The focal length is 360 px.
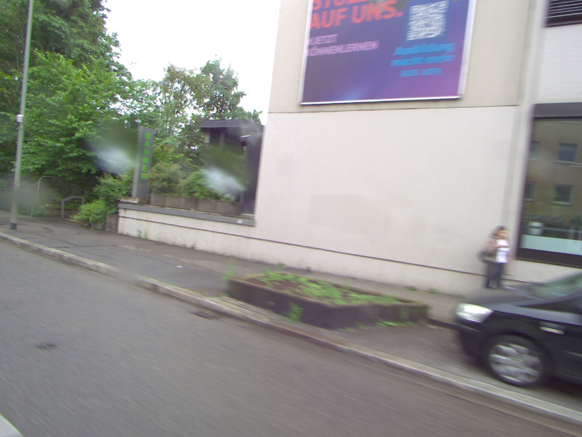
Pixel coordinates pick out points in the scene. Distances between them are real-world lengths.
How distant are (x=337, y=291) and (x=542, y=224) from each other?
5040 mm

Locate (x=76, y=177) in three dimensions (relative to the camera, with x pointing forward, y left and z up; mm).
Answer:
(17262, 10024, 1819)

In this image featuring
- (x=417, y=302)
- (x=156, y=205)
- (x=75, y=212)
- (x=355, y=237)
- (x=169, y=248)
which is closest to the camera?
(x=417, y=302)

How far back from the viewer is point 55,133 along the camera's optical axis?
16.7 metres

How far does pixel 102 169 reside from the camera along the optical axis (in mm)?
18815

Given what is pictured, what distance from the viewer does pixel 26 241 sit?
9.91m

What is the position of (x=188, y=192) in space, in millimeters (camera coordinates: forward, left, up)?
(11873, 3320, 825)

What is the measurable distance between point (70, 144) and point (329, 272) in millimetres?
13947

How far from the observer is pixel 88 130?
16634 mm

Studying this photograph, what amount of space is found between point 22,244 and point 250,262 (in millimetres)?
5980

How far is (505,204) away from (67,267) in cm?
929

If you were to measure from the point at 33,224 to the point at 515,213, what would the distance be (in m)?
15.6

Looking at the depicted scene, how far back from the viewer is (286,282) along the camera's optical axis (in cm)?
697

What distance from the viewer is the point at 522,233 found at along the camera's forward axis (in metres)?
7.17

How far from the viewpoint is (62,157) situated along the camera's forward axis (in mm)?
15936

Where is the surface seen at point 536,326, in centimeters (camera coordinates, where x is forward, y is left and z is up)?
(365, -258, -109)

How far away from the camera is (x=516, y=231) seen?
7224 mm

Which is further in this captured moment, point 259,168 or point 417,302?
point 259,168

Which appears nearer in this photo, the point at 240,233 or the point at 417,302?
the point at 417,302

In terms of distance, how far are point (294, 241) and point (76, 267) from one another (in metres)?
5.09

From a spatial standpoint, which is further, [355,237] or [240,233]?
[240,233]

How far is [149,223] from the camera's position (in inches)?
497

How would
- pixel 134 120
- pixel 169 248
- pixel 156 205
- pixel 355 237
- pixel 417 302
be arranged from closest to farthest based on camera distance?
1. pixel 417 302
2. pixel 355 237
3. pixel 169 248
4. pixel 156 205
5. pixel 134 120
